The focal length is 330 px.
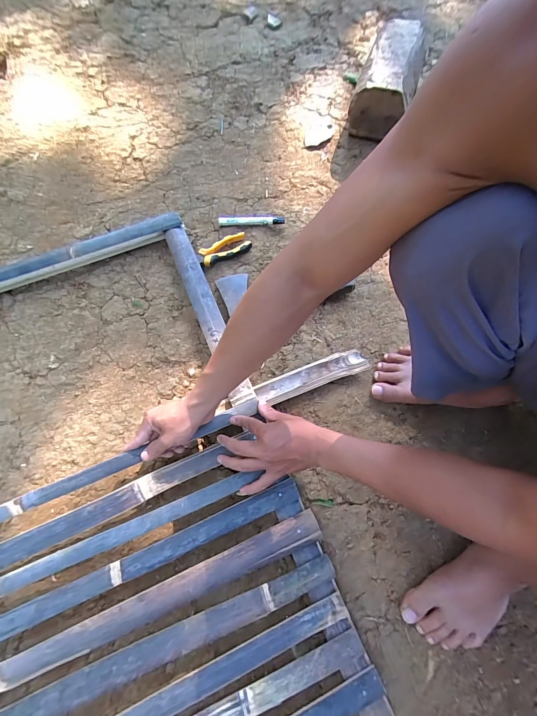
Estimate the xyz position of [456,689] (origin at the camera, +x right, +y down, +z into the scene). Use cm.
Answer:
(26.9, 47.5, 47.1)

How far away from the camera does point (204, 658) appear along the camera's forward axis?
18.47 inches

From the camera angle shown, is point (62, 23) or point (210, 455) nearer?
point (210, 455)

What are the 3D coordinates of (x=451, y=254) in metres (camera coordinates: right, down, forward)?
(0.135, -0.076, 0.241)

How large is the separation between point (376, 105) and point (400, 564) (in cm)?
91.4

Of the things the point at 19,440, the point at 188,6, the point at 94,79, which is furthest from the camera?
the point at 188,6

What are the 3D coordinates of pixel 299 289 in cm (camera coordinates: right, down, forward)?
(3.5, -7.7, 37.3)

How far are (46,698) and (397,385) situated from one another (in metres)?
0.664

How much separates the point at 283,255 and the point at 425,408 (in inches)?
15.51

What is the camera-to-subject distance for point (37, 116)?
83.3 centimetres

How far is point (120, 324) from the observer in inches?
25.42

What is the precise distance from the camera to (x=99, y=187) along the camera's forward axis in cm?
76.5

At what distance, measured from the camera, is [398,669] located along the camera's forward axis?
0.476 m

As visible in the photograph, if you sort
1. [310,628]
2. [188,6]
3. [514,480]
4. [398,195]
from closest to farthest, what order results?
[398,195] → [514,480] → [310,628] → [188,6]

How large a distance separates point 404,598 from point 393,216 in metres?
0.537

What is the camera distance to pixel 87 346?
63.1 centimetres

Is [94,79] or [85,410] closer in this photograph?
[85,410]

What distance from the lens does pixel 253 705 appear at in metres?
0.435

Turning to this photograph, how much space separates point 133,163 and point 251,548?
2.819 feet

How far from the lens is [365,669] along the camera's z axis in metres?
0.456

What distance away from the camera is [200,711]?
43.6cm

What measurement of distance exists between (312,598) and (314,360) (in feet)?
1.220

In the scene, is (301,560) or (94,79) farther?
(94,79)
